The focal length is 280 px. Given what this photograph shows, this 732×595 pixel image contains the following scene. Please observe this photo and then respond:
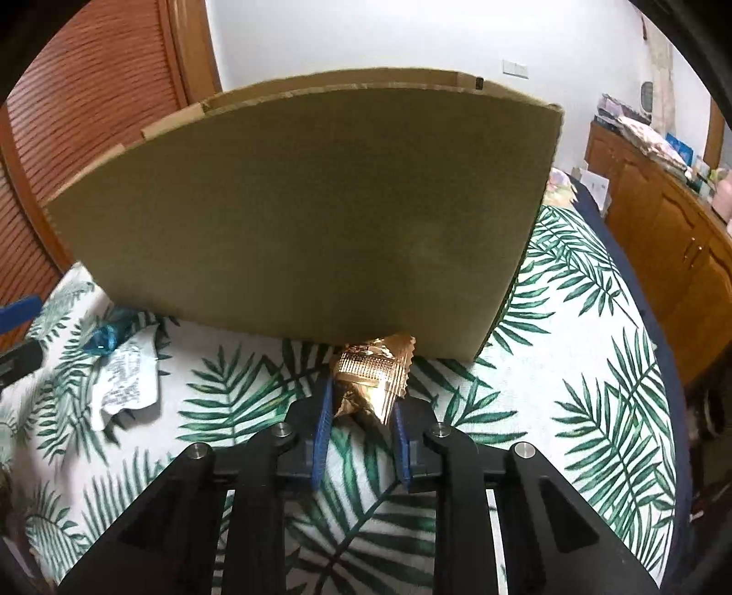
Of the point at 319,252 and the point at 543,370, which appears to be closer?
the point at 319,252

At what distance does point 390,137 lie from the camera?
0.06m

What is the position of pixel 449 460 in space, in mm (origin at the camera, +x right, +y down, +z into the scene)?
(25, 43, 65)

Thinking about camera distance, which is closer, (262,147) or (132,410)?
(262,147)

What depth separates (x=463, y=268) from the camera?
0.09 meters

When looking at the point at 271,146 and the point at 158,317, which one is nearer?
the point at 271,146

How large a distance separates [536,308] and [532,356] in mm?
38

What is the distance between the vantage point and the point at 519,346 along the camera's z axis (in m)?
0.14

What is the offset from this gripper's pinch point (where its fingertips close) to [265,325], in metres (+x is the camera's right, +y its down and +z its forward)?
(-0.052, -0.025, 0.019)

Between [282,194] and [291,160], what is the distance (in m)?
0.01

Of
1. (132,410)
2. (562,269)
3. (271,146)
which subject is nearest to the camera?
(271,146)

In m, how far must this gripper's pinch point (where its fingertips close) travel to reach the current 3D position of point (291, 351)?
0.05

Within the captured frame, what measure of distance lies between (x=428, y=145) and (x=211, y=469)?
4.07 inches

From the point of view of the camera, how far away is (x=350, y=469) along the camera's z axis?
0.355 ft

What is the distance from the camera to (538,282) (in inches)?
6.70

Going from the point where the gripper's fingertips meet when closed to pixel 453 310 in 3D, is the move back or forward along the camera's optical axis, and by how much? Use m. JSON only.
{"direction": "back", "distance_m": 0.022}

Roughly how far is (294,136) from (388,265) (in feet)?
0.17

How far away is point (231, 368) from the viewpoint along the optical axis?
0.15m

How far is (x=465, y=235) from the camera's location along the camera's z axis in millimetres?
79

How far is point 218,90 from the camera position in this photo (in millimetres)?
1384

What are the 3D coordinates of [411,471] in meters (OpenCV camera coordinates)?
(0.014, 0.046, 0.066)

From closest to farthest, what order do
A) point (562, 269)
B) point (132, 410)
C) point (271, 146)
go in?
point (271, 146), point (132, 410), point (562, 269)

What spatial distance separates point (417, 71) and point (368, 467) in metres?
0.31

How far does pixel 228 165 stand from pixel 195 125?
0.02 meters

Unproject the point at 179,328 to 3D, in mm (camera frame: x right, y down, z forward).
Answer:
(-126, 17, 169)

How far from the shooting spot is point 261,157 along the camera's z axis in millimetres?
69

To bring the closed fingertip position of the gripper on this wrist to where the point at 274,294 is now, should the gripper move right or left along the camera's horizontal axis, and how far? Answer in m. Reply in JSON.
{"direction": "left", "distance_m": 0.039}
